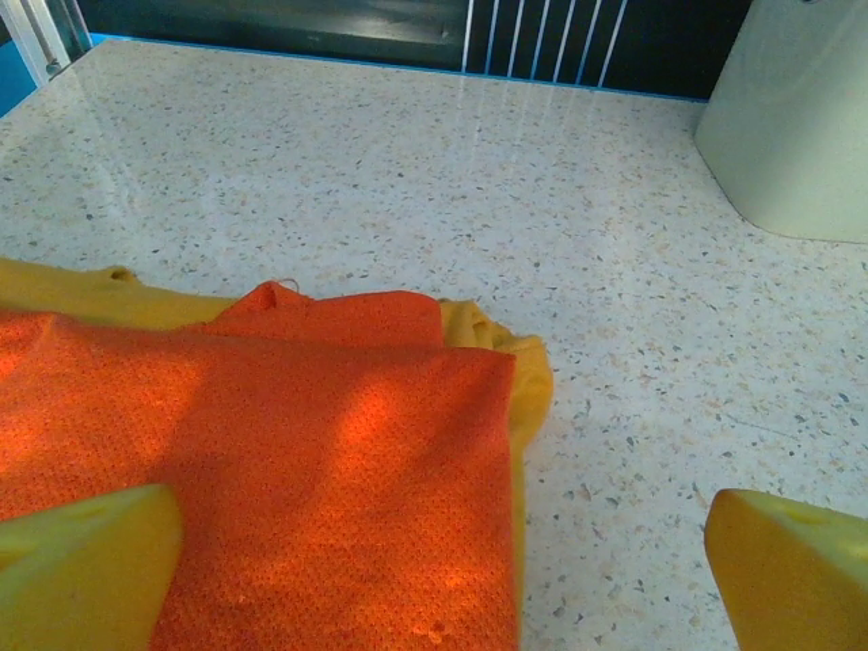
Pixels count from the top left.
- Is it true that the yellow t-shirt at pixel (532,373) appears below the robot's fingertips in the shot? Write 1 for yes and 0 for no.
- 0
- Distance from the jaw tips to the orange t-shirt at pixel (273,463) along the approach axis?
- 2.3cm
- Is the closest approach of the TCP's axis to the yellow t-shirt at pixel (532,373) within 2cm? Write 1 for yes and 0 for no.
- 0
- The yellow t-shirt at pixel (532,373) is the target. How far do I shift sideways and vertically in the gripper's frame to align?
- Right: 3.1cm, down: 2.7cm
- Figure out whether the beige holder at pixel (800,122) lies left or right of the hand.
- Right
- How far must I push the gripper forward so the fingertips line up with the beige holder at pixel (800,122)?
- 20.6cm
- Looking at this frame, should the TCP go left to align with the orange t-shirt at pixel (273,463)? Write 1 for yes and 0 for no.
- 1
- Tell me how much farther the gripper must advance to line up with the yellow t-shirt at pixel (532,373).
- 9.1cm
